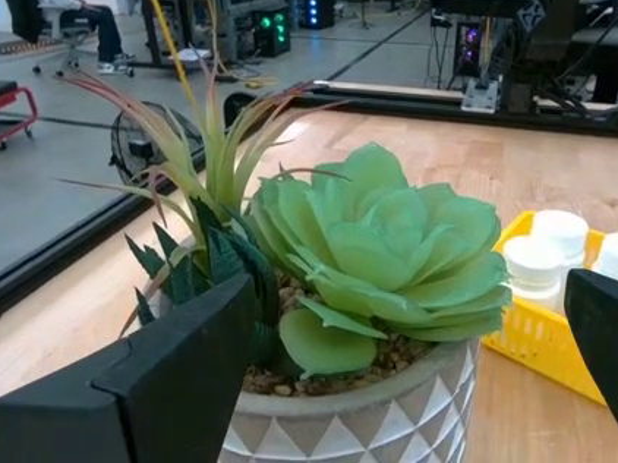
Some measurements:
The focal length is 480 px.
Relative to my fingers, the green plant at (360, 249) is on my left.
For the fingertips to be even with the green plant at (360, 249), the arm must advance 3.8 cm.
